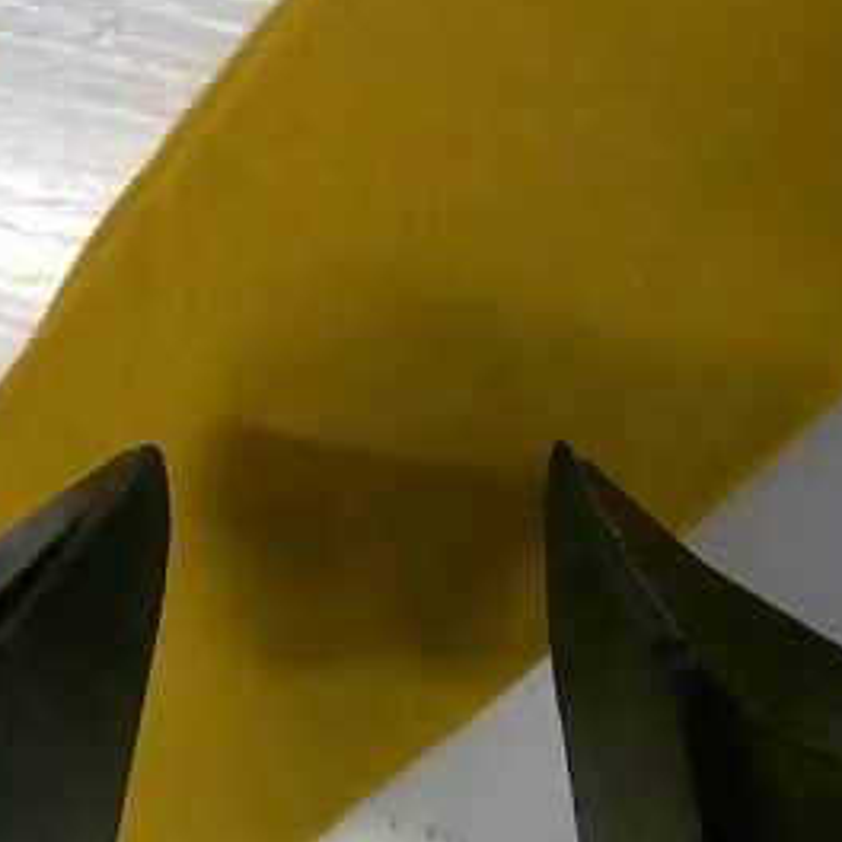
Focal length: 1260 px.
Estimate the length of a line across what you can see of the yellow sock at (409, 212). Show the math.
Actual size ≈ 8.4 cm
Edges: (254, 35), (680, 522)
Size in pixels = √((680 − 254)² + (522 − 35)²) = 647 px
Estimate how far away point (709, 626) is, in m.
0.091
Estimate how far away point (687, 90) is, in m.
0.148
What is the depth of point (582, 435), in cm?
16.4
